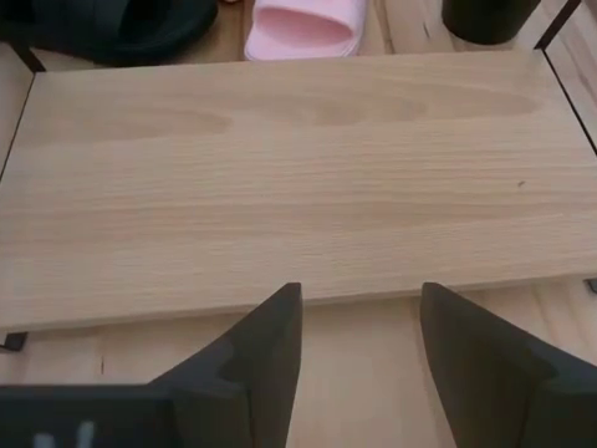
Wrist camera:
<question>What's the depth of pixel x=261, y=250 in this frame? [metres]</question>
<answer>0.241 m</answer>
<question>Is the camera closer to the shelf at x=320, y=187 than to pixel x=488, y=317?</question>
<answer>No</answer>
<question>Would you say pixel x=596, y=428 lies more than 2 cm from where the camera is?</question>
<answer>Yes</answer>
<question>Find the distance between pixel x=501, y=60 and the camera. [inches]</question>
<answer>12.4 in</answer>
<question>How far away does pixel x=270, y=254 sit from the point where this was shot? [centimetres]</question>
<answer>23.9 cm</answer>
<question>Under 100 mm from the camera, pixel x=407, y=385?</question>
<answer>No</answer>
